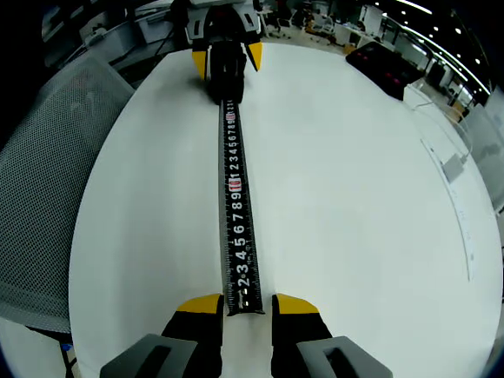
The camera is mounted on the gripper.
the tape measure physical width (millimeters): 25
distance camera to the tape measure (millimeters): 116
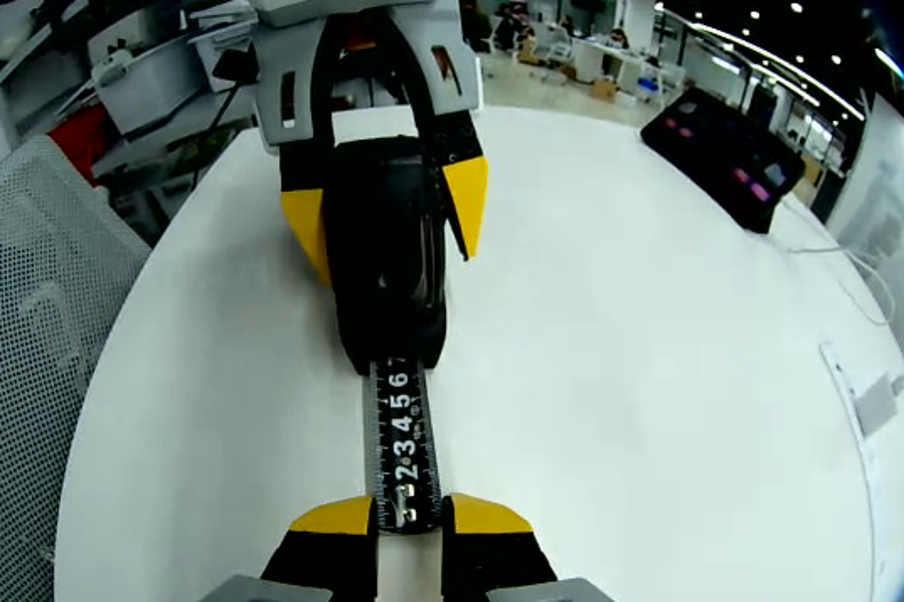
distance camera to the tape measure (millimeters): 116
